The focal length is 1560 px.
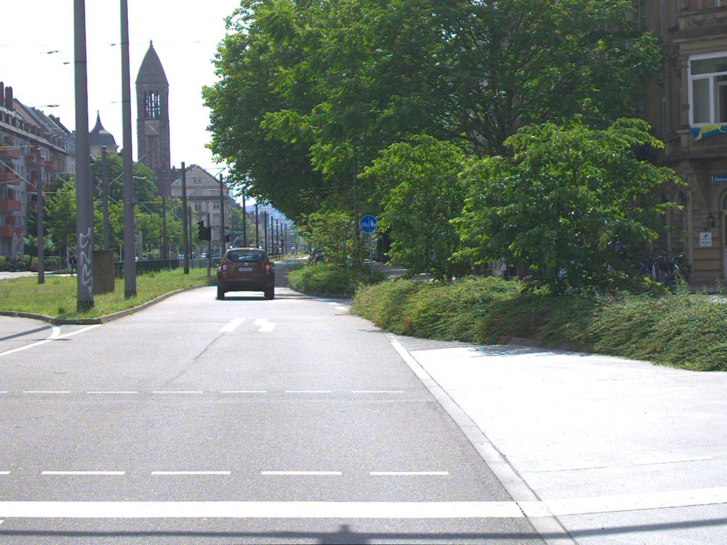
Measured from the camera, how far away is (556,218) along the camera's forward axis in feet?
76.1

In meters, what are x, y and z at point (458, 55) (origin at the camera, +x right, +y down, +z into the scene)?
(3.29, -7.45, 53.91)

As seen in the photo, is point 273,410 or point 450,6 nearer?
point 273,410

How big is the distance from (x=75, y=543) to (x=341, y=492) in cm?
214

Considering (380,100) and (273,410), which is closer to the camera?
(273,410)

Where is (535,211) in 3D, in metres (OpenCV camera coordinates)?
(2.51, -0.88, 22.84)

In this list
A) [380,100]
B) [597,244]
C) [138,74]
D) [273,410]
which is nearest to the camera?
[273,410]

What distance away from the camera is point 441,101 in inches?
2012

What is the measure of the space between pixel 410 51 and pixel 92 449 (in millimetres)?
45306

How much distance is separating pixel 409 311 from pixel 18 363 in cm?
1048

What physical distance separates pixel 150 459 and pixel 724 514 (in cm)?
418

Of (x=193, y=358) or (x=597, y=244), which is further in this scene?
(x=597, y=244)

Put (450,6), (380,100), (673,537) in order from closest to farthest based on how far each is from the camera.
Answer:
(673,537) → (450,6) → (380,100)

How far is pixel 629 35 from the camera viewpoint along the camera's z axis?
197 feet

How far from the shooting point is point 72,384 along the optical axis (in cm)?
1703

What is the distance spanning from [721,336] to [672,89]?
4237 centimetres

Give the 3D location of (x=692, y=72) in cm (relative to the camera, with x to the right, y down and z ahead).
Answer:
(1152, -694, 5469)

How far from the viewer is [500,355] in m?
20.9

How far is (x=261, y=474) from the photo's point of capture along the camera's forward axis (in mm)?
10166

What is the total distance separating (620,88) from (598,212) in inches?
1174

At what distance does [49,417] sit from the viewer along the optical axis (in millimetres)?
13586

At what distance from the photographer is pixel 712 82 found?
170 feet

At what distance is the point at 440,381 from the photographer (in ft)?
57.2
